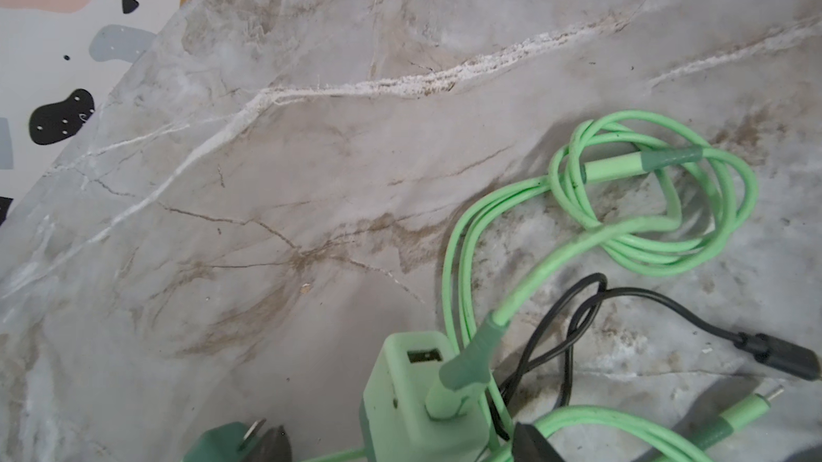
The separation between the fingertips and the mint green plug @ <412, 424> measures 0.005 meters.
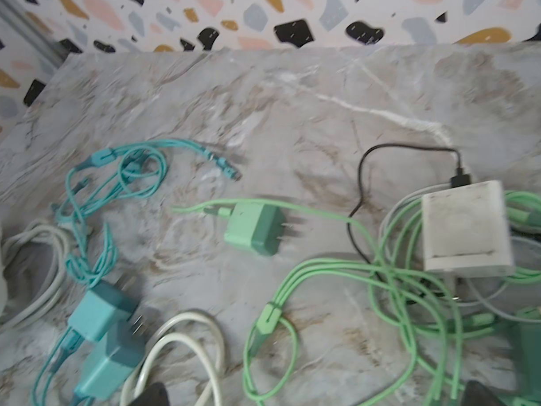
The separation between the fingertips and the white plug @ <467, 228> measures 0.159 meters.
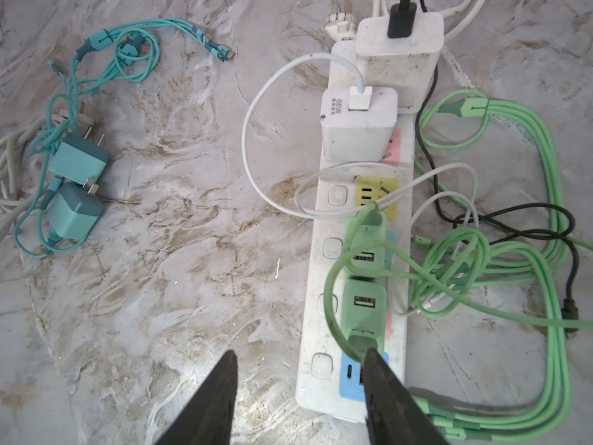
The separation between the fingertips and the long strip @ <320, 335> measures 0.104 meters.
